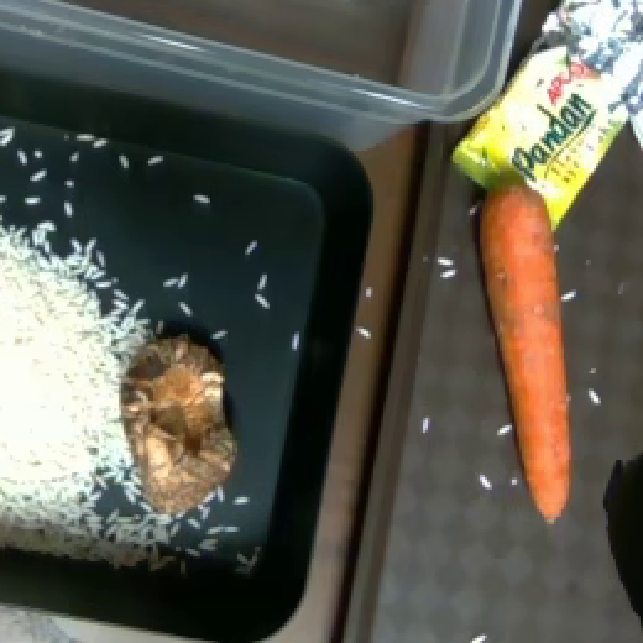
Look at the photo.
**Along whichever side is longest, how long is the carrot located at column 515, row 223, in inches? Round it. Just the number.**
5

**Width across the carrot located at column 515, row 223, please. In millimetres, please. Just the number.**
24

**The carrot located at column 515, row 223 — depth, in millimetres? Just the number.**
321

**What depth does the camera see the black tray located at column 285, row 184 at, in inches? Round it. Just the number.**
13

